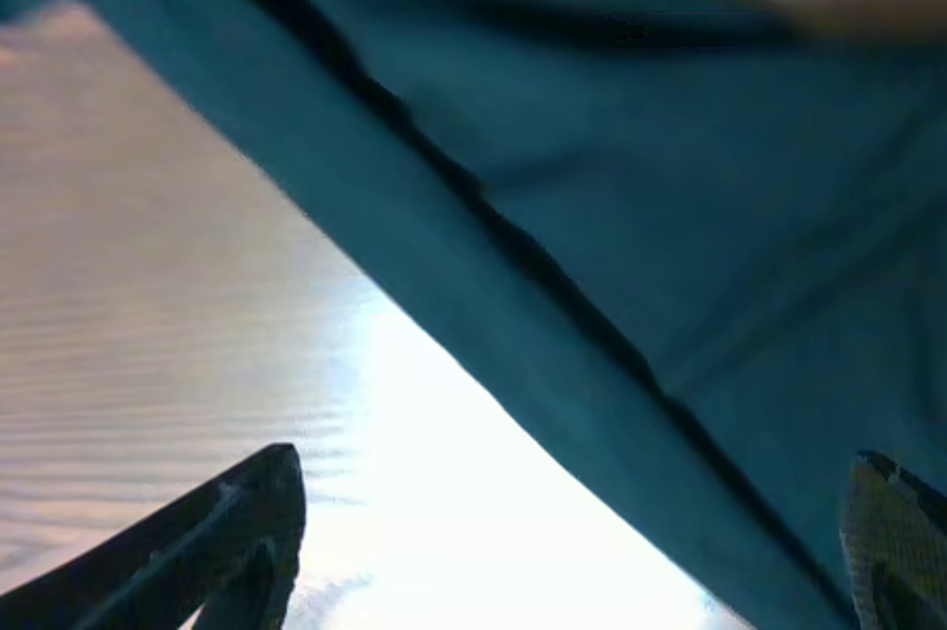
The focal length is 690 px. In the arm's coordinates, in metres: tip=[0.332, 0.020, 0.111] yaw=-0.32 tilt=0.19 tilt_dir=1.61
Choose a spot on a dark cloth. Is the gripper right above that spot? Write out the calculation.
Dark cloth: pixel (775, 251)
Where the gripper would land: (603, 268)
Gap right in the image: about 0.052 m
Gap up in the image: about 0.007 m
Image right, in the arm's axes = (cos(yaw), sin(yaw)) = (cos(-0.32), sin(-0.32)) = (0.949, -0.315)
Image up, in the arm's axes = (-sin(yaw), cos(yaw)) = (0.315, 0.949)
Move = gap right * image right + gap up * image up = 0.052 * (0.949, -0.315) + 0.007 * (0.315, 0.949) = (0.052, -0.010) m
Target = tip + move = (0.332, 0.020) + (0.052, -0.010) = (0.384, 0.010) m
Distance to move = sqrt(0.052^2 + (-0.010)^2) = 0.053 m
Lined up (within 0.02 m)? 0.053 >= 0.02, so no
